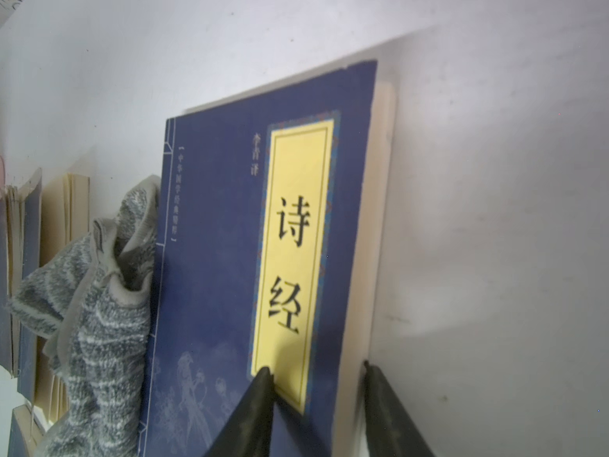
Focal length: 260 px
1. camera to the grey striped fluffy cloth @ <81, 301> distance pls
The grey striped fluffy cloth sits about 14.7 cm away.
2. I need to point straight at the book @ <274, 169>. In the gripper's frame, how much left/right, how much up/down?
The alignment correction needed for the book @ <274, 169> in the tool frame is 1.5 cm left and 6.2 cm up.
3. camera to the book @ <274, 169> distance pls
The book @ <274, 169> sits about 10.5 cm away.
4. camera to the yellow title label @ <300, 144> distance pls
The yellow title label sits about 9.8 cm away.
